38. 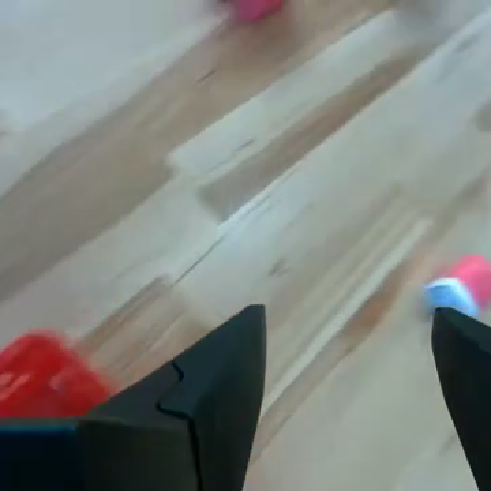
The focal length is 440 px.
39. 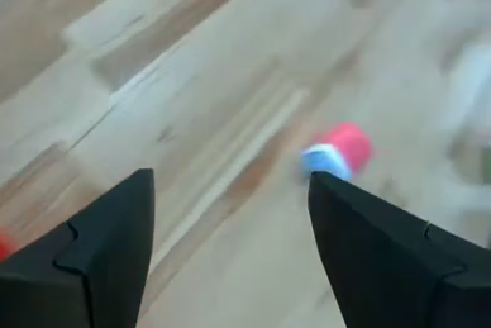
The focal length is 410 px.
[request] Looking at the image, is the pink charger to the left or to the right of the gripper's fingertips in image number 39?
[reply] right
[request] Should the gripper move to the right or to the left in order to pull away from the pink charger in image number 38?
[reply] left
